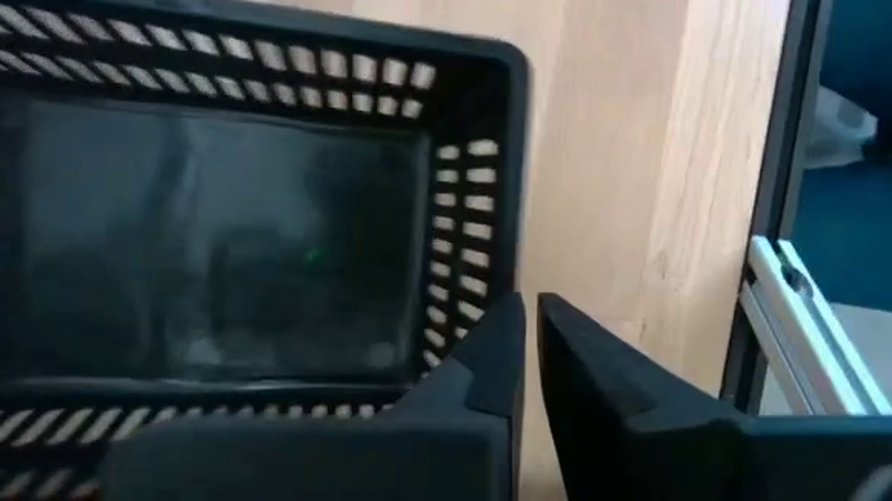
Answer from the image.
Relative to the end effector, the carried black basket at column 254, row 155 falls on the left.
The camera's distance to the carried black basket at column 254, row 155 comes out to sixteen centimetres.
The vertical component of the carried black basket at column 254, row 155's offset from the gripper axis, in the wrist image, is two centimetres up.
